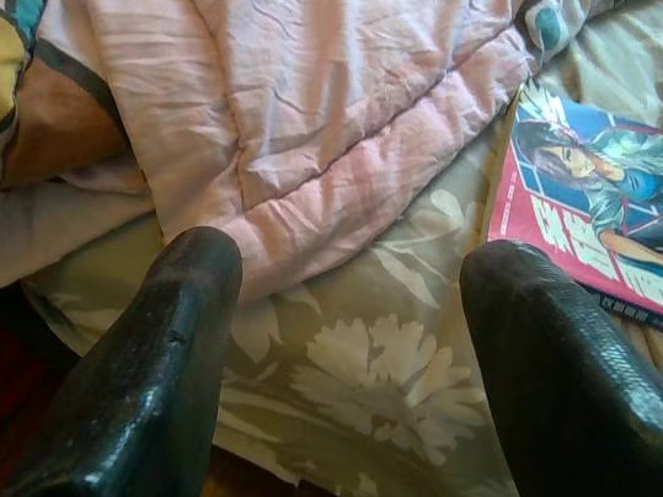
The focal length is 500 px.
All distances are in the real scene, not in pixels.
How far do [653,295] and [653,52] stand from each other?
245mm

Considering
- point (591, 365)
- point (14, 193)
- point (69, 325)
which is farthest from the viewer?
point (69, 325)

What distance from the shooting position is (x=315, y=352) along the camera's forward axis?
0.268 metres

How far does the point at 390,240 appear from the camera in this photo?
0.885 ft

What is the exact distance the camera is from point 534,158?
0.968 ft

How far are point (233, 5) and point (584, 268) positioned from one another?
22.6cm

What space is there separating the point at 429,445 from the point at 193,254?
0.761 feet

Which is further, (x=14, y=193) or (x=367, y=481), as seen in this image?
(x=367, y=481)

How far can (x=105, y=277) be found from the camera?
280mm

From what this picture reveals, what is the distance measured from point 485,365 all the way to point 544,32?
1.072 feet

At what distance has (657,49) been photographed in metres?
0.396

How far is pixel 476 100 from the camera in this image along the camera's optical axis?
1.006 ft

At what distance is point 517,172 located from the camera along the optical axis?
0.940 feet

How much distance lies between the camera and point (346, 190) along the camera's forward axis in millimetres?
257

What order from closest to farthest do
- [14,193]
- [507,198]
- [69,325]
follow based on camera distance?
[14,193]
[507,198]
[69,325]

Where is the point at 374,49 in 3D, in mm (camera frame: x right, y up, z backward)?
(25, 116, -285)

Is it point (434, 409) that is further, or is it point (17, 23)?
point (434, 409)

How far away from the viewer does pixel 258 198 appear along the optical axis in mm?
243

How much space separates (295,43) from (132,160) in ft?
0.351

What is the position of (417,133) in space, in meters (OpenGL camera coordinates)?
(0.049, 0.066, -0.282)

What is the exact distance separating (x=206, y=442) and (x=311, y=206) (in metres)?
0.180

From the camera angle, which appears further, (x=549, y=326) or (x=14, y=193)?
(x=14, y=193)

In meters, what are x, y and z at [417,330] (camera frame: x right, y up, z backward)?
(0.045, -0.043, -0.262)
